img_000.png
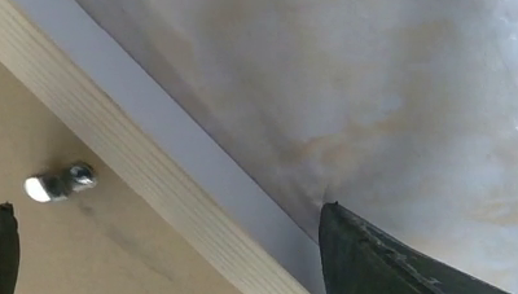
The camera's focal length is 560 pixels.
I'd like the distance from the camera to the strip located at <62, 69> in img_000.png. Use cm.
around 12.6cm

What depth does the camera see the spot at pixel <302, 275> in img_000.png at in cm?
around 14.8cm

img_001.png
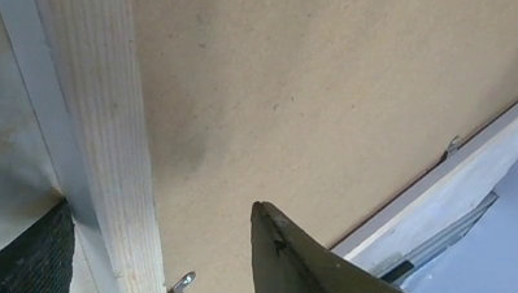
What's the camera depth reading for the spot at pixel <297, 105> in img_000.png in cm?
around 14.1cm

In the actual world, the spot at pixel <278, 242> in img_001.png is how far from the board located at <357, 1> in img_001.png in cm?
around 8.7cm

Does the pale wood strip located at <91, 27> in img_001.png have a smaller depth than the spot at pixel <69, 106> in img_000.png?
yes

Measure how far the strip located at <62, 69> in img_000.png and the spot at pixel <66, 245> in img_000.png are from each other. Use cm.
around 7.0cm

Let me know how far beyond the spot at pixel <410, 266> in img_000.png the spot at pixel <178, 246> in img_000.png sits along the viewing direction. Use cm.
around 6.3cm

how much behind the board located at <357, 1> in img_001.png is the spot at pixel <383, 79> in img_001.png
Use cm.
around 5.8cm

